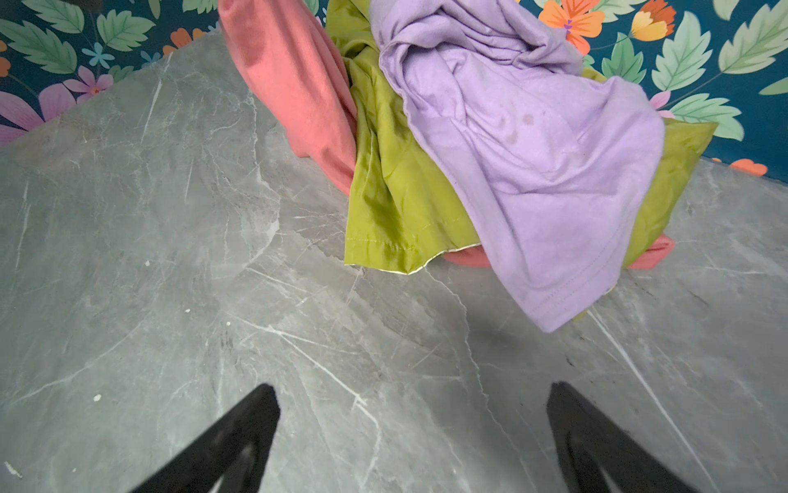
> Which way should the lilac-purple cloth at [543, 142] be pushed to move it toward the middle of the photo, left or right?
Left
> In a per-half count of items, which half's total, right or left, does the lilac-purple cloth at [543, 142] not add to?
Left
